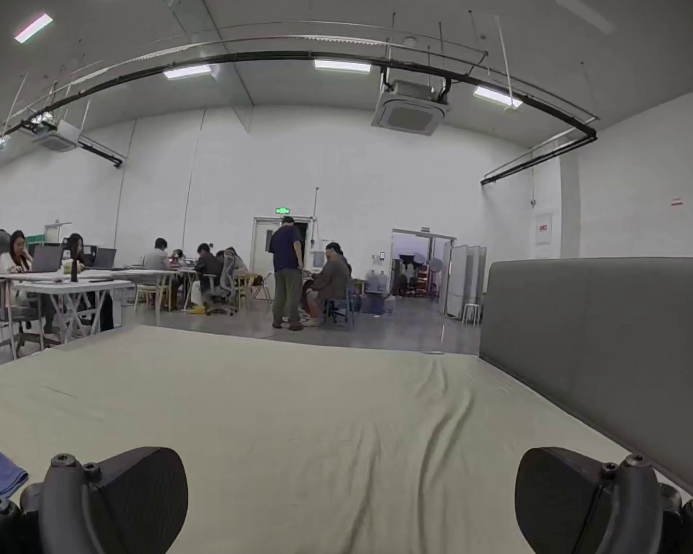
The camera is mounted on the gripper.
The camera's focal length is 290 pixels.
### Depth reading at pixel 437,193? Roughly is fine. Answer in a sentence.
Relative to the camera, pixel 437,193 sits at a depth of 24 ft.

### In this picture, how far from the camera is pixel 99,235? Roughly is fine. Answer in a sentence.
Seen from the camera, pixel 99,235 lies at a depth of 22 ft.

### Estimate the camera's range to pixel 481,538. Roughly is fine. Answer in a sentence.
The range from the camera to pixel 481,538 is 1 ft.

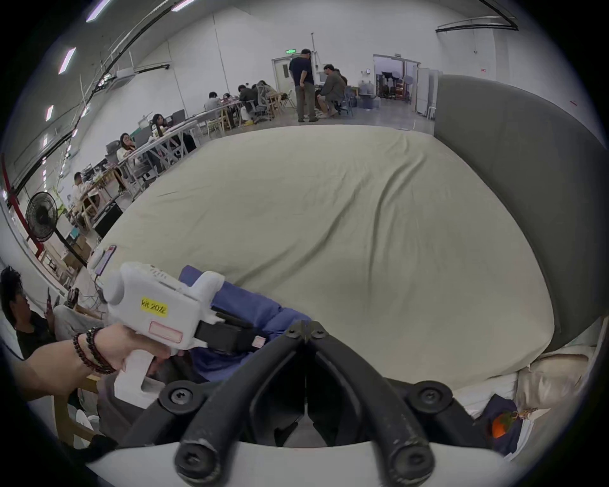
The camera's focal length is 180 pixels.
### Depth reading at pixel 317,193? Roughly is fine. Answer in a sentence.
Relative to the camera, pixel 317,193 sits at a depth of 2 ft.

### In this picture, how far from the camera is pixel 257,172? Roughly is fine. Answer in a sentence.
Seen from the camera, pixel 257,172 lies at a depth of 2 ft.

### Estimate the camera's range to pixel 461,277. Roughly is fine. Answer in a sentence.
The range from the camera to pixel 461,277 is 1 ft.

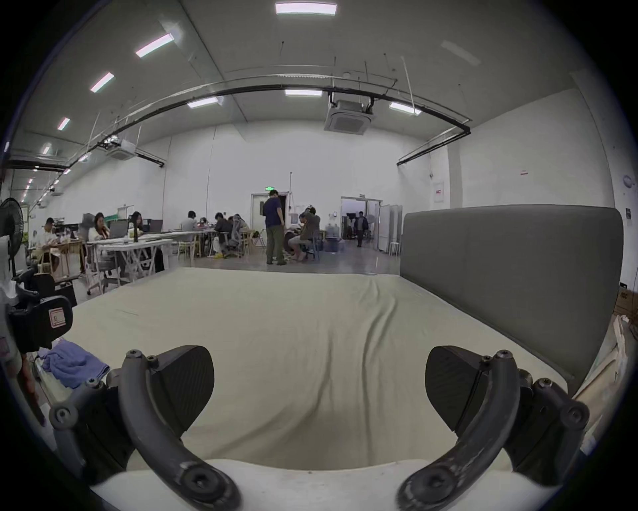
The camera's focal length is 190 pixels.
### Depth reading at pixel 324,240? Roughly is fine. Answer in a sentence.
Relative to the camera, pixel 324,240 sits at a depth of 21 ft.

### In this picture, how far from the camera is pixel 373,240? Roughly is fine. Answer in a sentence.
Seen from the camera, pixel 373,240 lies at a depth of 25 ft.

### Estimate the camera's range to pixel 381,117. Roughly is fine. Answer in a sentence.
The range from the camera to pixel 381,117 is 19 ft.

